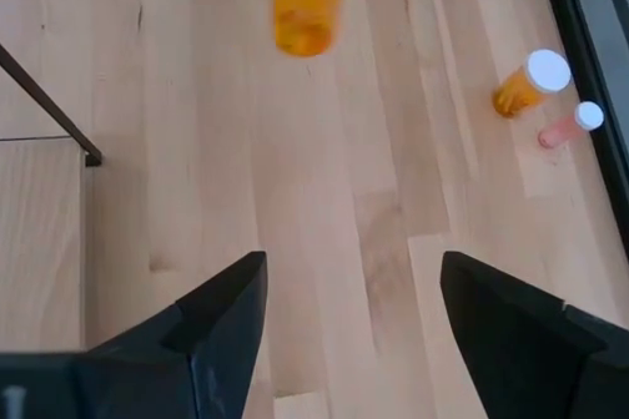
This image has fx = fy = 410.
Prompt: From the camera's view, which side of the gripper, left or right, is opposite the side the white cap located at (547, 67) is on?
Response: Left.

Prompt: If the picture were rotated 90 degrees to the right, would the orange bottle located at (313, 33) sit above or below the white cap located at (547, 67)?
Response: Above.

